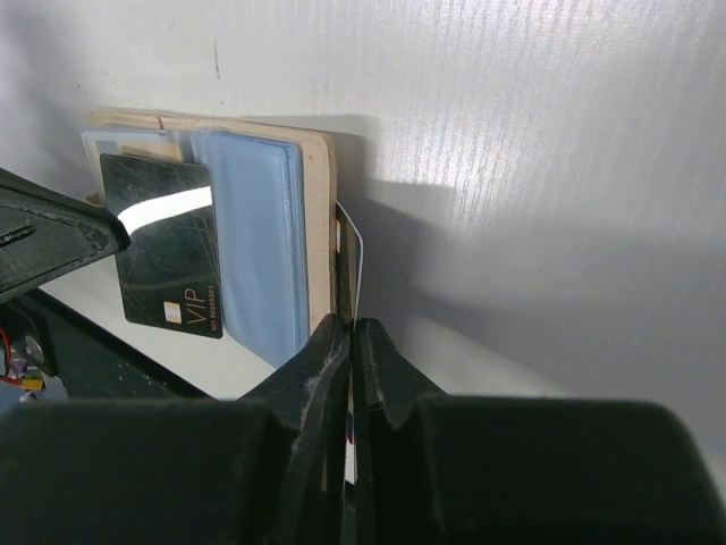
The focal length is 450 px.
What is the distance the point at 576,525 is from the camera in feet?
0.094

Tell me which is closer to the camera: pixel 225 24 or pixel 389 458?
pixel 389 458

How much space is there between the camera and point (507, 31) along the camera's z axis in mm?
112

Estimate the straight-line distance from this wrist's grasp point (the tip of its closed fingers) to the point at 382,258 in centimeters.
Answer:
2.7

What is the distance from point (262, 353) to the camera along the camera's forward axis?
7.47 inches

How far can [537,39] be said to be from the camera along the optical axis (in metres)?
0.109

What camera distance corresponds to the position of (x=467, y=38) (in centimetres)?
11.7

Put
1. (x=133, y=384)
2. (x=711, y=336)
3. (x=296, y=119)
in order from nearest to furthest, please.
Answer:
(x=711, y=336) → (x=296, y=119) → (x=133, y=384)

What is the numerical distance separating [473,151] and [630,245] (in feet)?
0.159

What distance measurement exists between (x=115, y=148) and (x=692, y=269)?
0.211m

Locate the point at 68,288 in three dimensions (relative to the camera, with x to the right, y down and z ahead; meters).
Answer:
(-0.219, 0.015, 0.331)

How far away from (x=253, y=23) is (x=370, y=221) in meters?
0.079

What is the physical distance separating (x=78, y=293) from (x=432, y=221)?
0.293 meters

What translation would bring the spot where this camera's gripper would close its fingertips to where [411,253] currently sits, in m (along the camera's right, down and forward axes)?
(0.020, -0.024, 0.003)

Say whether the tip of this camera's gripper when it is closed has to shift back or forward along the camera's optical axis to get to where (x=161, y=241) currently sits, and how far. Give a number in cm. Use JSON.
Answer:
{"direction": "forward", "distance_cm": 4.9}

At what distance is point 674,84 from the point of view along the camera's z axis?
0.098 metres

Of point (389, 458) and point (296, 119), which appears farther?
point (296, 119)

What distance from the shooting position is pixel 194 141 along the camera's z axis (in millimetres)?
172

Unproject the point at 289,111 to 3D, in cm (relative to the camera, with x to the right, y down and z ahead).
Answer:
(-2.5, -5.6, 15.8)

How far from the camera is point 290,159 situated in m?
0.140

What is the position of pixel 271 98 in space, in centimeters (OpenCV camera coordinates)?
(-3.2, -6.2, 16.0)

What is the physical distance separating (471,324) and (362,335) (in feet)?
0.155

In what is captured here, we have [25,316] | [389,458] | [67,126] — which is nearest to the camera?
[389,458]

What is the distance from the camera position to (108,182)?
0.198 metres

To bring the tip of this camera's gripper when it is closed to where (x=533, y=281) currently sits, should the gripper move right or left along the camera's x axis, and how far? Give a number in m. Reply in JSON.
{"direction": "right", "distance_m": 0.054}

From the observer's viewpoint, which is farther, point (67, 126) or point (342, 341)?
point (67, 126)

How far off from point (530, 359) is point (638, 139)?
7.2 cm
